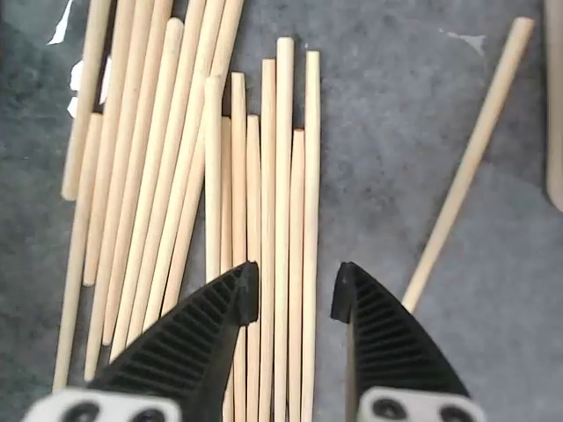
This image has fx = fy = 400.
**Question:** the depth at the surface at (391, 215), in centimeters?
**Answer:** 16.3 centimeters

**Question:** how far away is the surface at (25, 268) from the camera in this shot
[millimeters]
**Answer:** 172 millimeters

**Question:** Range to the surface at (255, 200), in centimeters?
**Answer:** 15.9 centimeters

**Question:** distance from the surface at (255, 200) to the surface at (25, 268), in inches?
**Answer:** 4.1 inches

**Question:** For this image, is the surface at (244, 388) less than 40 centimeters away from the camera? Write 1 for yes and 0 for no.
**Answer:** 1

